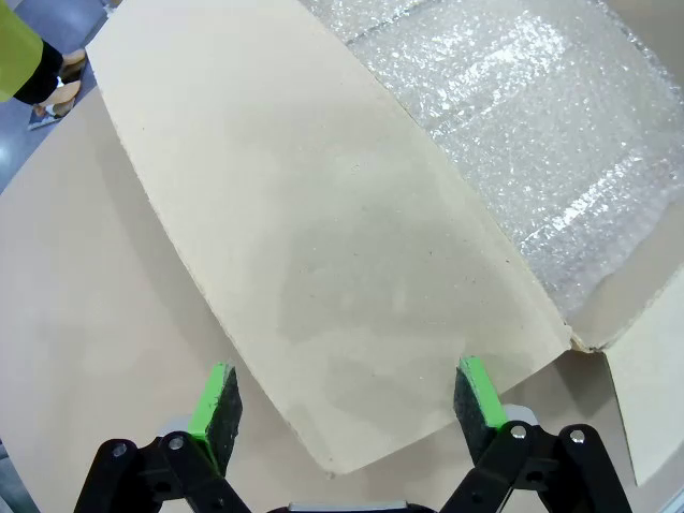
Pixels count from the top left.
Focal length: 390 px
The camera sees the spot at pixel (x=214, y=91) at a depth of 17.7 centimeters.
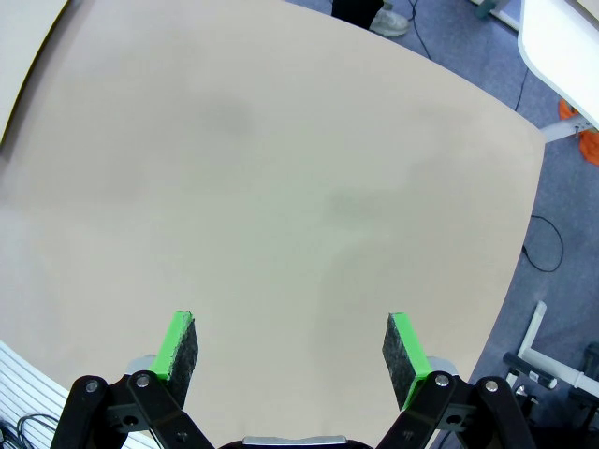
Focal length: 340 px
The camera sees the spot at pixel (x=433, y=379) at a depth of 9.2 centimeters.
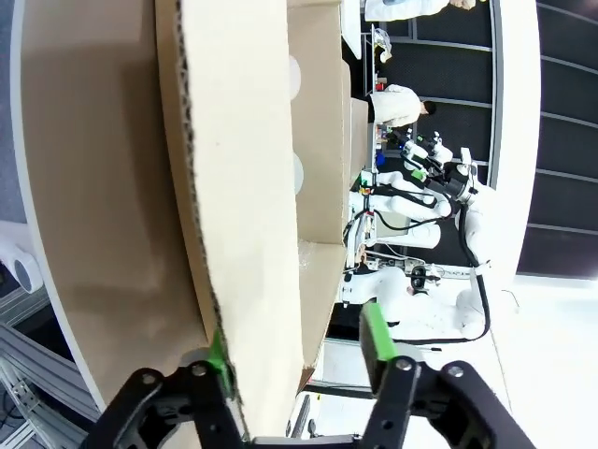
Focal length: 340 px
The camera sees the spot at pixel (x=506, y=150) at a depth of 393.8 centimeters.
